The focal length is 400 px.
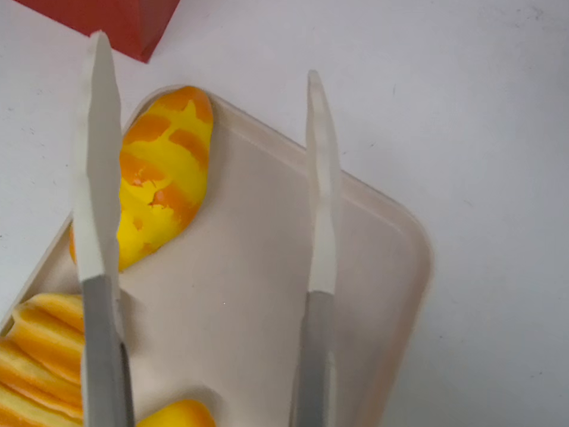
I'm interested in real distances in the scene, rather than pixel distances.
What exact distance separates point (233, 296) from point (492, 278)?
191 mm

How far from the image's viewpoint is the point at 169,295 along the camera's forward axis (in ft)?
0.787

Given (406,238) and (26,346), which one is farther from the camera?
(406,238)

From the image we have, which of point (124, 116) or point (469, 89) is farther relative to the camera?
point (469, 89)

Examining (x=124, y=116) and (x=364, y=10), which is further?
(x=364, y=10)

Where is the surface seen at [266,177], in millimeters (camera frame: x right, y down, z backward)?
(-14, -23, -289)

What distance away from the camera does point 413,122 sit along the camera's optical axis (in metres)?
0.346

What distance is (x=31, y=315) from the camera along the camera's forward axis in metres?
0.180

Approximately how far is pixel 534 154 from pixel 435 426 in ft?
0.720

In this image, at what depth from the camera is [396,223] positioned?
311 mm

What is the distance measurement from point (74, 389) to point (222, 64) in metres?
0.233

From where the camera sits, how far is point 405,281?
11.72 inches

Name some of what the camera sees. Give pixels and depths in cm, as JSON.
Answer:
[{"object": "beige tray", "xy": [372, 282], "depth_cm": 28.9}]

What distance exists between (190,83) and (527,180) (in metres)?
0.269

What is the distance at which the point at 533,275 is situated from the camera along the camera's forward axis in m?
0.334

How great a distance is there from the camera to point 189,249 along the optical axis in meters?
0.254

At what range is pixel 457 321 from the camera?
0.989 ft

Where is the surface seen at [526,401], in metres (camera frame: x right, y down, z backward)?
(0.161, 0.121, -0.299)
